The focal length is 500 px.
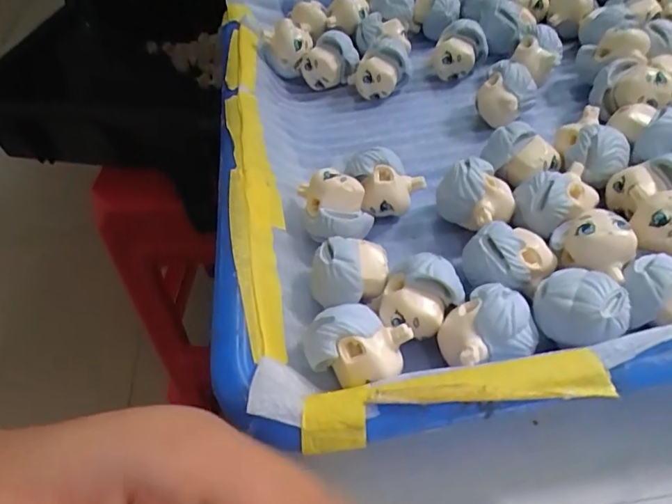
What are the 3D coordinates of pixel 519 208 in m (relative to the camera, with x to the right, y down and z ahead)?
(0.063, -0.015, 0.172)

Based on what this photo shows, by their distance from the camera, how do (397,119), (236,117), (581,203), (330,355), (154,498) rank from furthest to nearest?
(397,119) > (236,117) > (581,203) > (330,355) > (154,498)

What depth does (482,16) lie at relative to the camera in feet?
0.831

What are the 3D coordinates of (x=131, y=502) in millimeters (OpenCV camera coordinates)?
(-37, 45, 91)

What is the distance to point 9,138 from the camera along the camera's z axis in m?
0.653

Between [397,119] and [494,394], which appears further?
[397,119]

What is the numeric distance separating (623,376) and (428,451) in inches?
1.98

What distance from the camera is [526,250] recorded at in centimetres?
15.6

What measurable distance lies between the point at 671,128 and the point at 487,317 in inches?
4.12

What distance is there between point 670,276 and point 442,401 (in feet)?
0.256

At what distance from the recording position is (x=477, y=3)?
0.844 ft

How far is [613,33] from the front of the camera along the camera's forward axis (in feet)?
0.687

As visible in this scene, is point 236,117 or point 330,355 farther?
point 236,117

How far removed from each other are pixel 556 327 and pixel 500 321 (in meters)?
0.015

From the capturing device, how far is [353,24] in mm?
256

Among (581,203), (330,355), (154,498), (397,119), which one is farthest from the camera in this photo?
(397,119)

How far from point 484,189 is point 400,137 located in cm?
6.5

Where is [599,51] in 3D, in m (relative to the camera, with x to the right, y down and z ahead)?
(0.113, -0.086, 0.215)

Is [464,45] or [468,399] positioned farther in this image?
[464,45]

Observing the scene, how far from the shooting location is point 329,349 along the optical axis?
0.138 m

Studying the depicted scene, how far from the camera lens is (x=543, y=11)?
26.4cm

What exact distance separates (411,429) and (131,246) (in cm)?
61.8

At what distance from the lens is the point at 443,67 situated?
0.789ft
